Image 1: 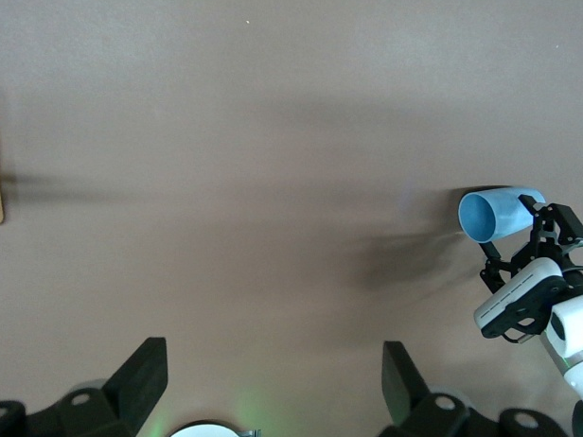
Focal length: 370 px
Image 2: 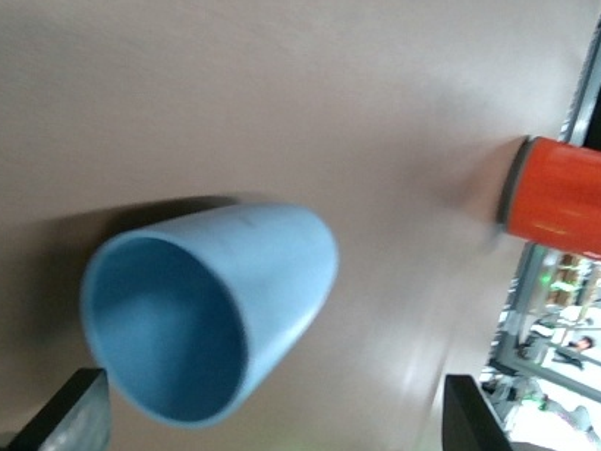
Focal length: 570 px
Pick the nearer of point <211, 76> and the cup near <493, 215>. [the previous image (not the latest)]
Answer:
point <211, 76>
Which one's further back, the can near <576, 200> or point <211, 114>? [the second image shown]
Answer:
the can near <576, 200>
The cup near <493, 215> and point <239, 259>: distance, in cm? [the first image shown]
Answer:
37.9 cm
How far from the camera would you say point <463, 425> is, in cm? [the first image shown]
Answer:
9.6 cm
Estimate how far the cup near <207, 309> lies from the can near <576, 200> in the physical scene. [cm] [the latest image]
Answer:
78.6 cm
